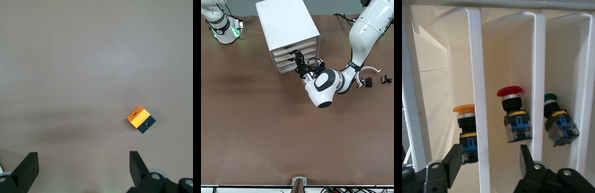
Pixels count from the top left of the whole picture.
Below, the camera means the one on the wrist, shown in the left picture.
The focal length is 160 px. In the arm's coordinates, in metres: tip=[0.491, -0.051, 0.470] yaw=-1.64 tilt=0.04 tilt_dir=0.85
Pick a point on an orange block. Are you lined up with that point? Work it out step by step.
Orange block: at (140, 119)
Going straight down, the gripper lands at: (94, 100)
Error right in the image ≈ 0.170 m
Error up in the image ≈ -0.062 m
Image right, in the arm's axes = (cos(yaw), sin(yaw)) = (cos(-1.64), sin(-1.64)) = (-0.069, -0.998)
Image up, in the arm's axes = (-sin(yaw), cos(yaw)) = (0.998, -0.069)
Move = error right · image right + error up · image up = 0.170 · (-0.069, -0.998) + (-0.062) · (0.998, -0.069) = (-0.074, -0.165) m
New position = tip + move = (0.491, -0.051) + (-0.074, -0.165) = (0.417, -0.216) m
Length of the move = √((-0.074)² + (-0.165)²) = 0.181 m
Lined up (within 0.02 m)? 0.181 ≥ 0.02, so no
